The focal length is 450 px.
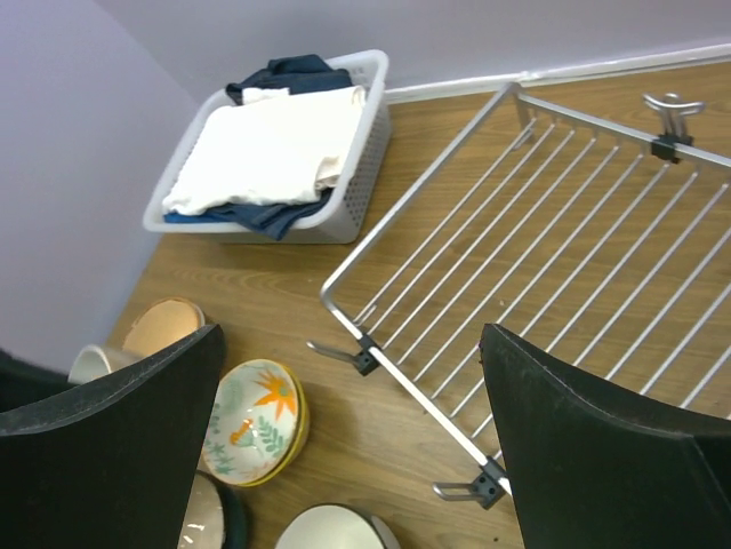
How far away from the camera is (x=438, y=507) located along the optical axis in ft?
1.269

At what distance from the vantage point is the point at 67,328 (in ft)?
2.367

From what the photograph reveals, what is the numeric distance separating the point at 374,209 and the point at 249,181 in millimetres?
160

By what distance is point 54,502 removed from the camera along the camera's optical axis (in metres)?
0.072

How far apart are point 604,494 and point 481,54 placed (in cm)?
61.6

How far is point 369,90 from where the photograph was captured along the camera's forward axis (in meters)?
0.580

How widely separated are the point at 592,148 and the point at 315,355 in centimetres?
38.1

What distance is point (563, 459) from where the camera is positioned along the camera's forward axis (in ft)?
0.276

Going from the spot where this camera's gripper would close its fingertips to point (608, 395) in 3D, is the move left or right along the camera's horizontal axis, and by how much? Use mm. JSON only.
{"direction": "right", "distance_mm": 52}

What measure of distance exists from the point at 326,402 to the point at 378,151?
32.2cm

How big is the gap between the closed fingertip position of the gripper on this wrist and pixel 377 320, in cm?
35.7

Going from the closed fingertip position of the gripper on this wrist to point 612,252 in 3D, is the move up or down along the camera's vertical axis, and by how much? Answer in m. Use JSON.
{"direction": "up", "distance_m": 0.043}

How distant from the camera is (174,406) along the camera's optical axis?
11.4 cm

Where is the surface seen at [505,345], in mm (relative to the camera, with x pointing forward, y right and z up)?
(122, 37, -19)

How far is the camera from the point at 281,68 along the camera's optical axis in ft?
2.039

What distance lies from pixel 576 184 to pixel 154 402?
0.469 metres

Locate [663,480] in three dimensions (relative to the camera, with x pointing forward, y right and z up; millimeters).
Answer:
(55, 36, -25)

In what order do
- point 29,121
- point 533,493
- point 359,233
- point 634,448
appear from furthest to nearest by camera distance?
point 29,121
point 359,233
point 533,493
point 634,448

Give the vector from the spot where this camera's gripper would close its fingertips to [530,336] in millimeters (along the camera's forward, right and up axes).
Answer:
(269, 157, -36)

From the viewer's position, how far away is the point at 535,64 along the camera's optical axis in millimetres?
569

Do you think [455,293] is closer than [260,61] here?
Yes

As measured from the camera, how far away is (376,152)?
0.580 meters

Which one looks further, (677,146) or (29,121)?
(29,121)

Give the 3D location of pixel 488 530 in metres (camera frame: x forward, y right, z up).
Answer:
(0.362, 0.097, -0.206)

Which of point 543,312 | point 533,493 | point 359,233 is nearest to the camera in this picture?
point 533,493

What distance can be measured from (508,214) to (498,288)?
89 mm

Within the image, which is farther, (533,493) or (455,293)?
(455,293)
